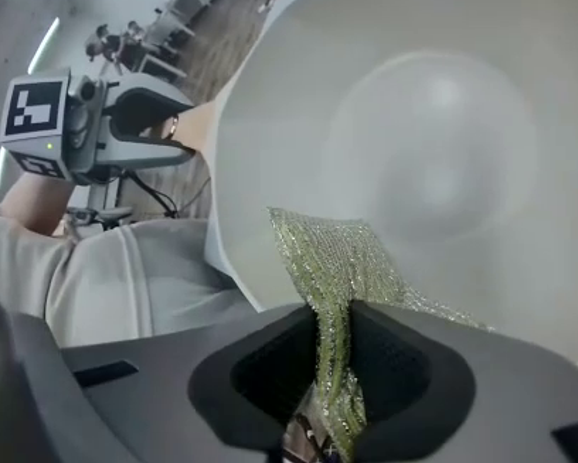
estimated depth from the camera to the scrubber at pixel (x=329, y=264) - 10.9 cm
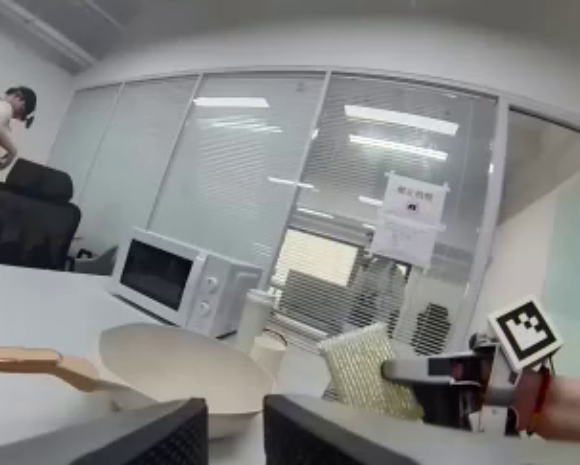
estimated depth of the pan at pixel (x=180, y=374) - 51.6 cm
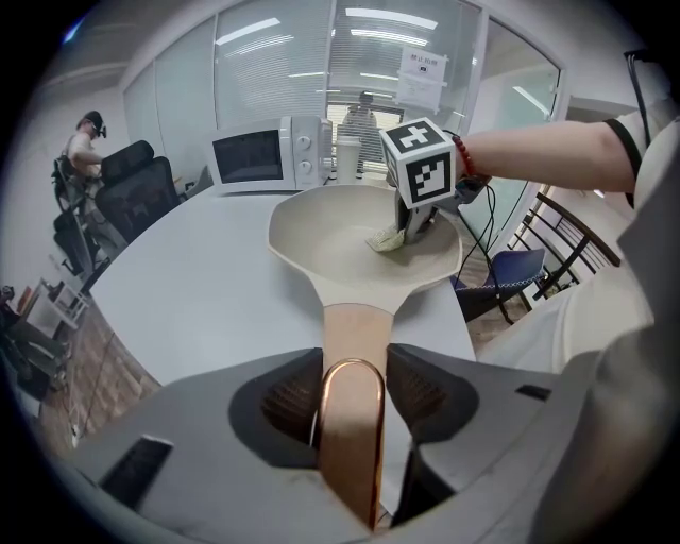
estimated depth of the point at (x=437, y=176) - 15.0 cm
